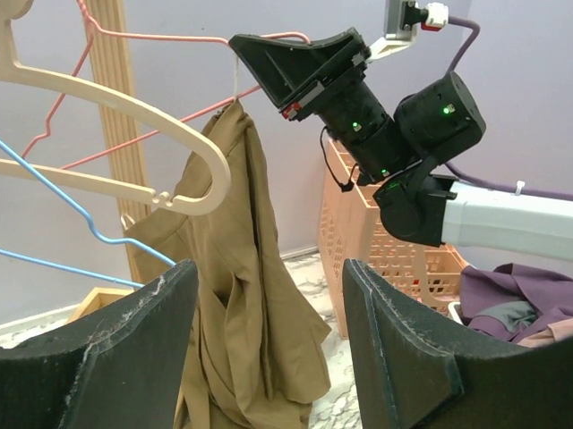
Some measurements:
What's the depth of pixel (417, 275) in this frame? Roughly is fine. Spell it out. Answer: sixty-five centimetres
Which one is deeper in the image, pixel (328, 75) or pixel (34, 113)? Answer: pixel (34, 113)
Compare the depth of pixel (85, 331) and pixel (497, 209); which is closer to the camera? Answer: pixel (85, 331)
Pixel (417, 275) is how far from pixel (85, 331)? Roughly is fine. Spell it out. Answer: sixty-three centimetres
